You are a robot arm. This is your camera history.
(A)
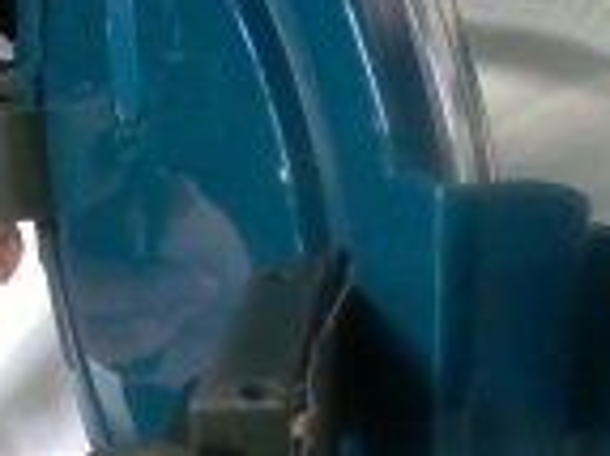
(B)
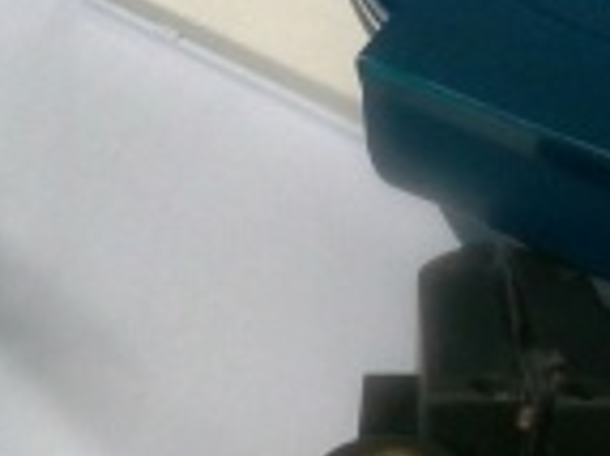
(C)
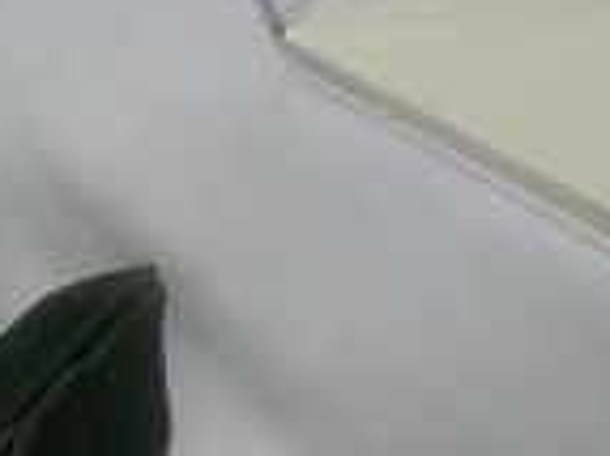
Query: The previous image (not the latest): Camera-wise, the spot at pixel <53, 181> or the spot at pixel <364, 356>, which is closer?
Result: The spot at pixel <364, 356>
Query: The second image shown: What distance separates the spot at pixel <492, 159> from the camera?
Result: Roughly 91mm
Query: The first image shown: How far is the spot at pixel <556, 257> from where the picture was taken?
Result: Roughly 88mm
